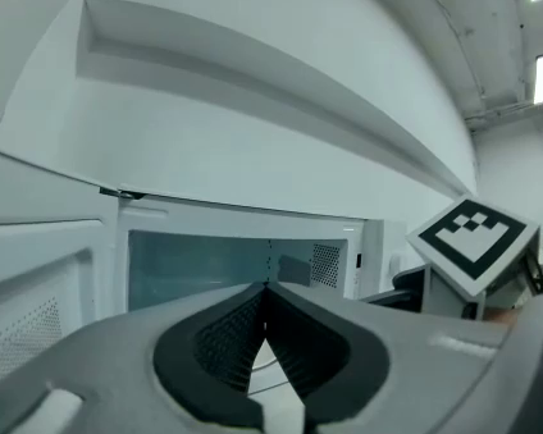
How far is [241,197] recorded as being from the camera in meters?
0.56

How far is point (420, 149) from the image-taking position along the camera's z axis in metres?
1.00

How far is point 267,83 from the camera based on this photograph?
59.1 centimetres

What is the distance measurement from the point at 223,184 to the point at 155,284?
1.011ft

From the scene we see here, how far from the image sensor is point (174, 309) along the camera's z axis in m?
0.08

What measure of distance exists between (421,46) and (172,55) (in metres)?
2.68

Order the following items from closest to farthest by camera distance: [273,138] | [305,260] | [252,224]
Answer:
[252,224] < [305,260] < [273,138]

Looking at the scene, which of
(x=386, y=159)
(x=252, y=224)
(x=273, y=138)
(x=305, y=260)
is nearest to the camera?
(x=252, y=224)

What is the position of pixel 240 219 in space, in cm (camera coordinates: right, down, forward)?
(-3.2, 0.3, 19.7)

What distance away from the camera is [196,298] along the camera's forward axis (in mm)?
90

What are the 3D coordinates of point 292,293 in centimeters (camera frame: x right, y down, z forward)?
(1.1, 4.1, 10.0)

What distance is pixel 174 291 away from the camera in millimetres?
395

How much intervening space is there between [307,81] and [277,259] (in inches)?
23.18

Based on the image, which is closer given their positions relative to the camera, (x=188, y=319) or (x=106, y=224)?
(x=188, y=319)

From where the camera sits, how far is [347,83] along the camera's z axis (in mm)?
568

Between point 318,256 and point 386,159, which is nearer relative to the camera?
point 318,256

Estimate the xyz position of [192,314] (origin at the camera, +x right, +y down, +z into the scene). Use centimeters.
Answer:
(-3.3, 4.2, 7.6)

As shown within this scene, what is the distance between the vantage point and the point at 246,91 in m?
0.56

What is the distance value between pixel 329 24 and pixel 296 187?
27.61 inches

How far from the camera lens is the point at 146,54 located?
1.276 feet

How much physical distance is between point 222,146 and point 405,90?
1.12 meters

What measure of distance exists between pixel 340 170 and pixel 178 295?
2.364 ft

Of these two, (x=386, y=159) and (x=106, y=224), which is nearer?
(x=106, y=224)
